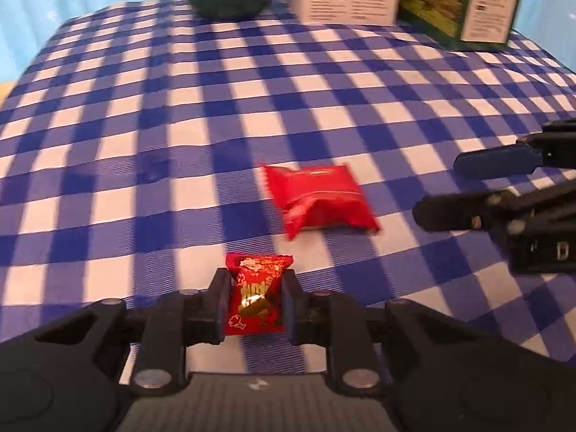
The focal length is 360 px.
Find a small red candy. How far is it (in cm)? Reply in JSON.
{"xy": [318, 195], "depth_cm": 18.8}
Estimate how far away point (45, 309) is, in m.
0.166
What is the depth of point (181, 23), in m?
0.428
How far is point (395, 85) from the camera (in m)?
0.314
